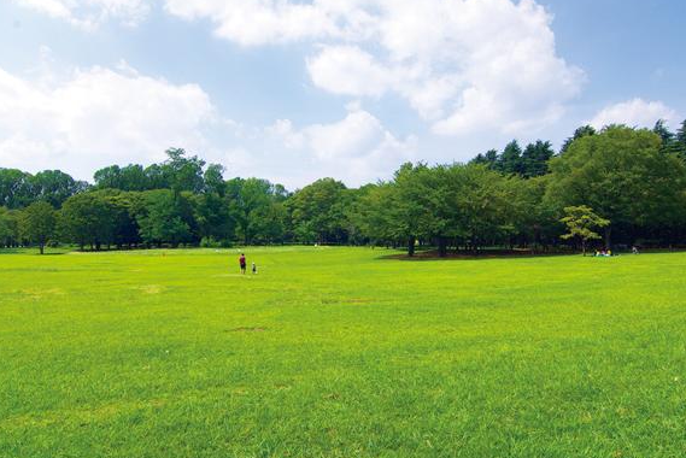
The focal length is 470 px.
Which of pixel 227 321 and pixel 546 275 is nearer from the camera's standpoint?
pixel 227 321

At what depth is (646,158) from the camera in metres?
60.6

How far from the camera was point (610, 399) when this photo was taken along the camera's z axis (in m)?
6.57

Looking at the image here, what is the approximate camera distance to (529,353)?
930cm

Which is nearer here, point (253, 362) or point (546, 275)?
point (253, 362)

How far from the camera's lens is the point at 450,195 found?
63477 millimetres

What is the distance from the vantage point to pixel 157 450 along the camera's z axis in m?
5.58

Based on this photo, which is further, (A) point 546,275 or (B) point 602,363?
(A) point 546,275

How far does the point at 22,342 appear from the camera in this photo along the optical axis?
11.9 m

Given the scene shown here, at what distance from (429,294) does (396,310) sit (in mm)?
4569

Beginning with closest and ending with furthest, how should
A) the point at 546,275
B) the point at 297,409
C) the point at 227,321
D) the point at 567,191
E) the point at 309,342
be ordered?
1. the point at 297,409
2. the point at 309,342
3. the point at 227,321
4. the point at 546,275
5. the point at 567,191

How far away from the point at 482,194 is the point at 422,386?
5987cm

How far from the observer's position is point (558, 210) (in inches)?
2553

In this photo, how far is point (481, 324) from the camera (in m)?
12.7

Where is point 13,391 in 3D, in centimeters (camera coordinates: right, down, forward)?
(-538, 267, 798)

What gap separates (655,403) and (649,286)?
16173 mm

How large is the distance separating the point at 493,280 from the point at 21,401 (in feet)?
74.5

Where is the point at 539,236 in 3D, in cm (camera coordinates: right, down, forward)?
(3277, 139, 7782)

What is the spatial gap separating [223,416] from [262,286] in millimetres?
19590

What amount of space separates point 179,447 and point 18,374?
534 centimetres

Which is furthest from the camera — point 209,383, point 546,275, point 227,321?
point 546,275

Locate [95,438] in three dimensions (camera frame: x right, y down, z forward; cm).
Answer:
(-305, 259, 597)

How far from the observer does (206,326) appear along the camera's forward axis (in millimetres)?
13791
